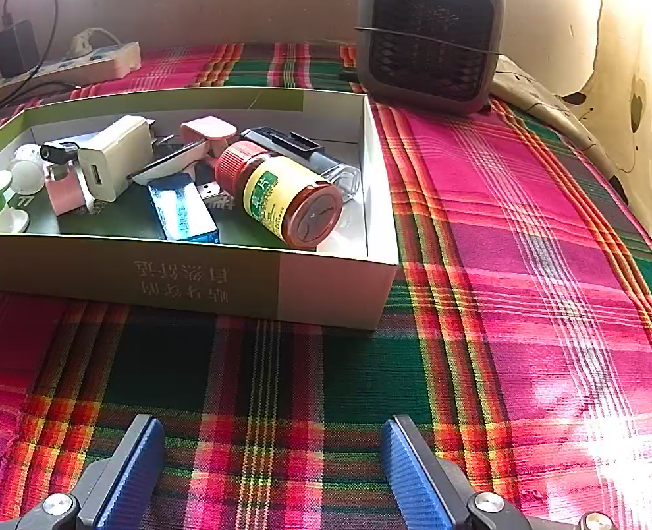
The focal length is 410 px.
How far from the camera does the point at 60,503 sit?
5.8 cm

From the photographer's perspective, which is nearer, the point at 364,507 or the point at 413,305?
the point at 364,507

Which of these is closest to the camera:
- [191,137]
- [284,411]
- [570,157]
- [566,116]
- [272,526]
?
[272,526]

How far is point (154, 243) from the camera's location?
12.1 centimetres

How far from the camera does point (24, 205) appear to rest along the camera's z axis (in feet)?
0.609

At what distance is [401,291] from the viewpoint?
0.549ft

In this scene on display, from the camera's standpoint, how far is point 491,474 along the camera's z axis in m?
0.113

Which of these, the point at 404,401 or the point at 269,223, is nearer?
the point at 404,401

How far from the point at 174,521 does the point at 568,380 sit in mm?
156

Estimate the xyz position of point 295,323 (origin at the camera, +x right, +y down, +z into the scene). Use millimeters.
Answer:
(-11, 22, 149)

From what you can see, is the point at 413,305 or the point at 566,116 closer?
the point at 413,305

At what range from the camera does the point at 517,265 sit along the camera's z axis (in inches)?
7.50

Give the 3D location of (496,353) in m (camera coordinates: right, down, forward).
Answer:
(0.069, 0.033, 0.149)

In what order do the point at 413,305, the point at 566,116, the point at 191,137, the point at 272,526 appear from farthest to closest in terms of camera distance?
1. the point at 566,116
2. the point at 191,137
3. the point at 413,305
4. the point at 272,526

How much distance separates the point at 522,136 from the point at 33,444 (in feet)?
1.310

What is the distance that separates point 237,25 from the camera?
433 mm

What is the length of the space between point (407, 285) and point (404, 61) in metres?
0.218

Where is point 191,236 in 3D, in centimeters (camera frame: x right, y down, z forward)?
(-5.2, -1.2, 15.1)

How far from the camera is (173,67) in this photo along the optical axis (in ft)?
1.220

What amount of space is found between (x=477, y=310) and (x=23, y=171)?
24.7cm

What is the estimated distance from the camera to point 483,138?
0.300 m

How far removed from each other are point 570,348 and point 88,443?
195 millimetres

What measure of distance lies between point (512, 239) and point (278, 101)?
154mm
